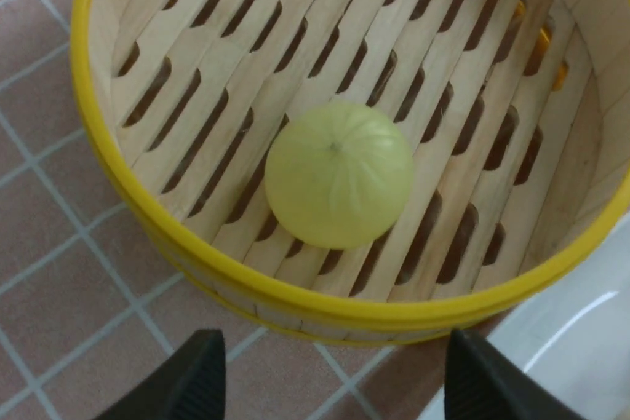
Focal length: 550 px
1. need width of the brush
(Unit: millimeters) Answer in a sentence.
I can't answer that: there isn't a brush in the photo.
2. From this photo, how wide is the yellow bun? (Unit: millimeters) Answer in a sentence.
The yellow bun measures 58 millimetres across.
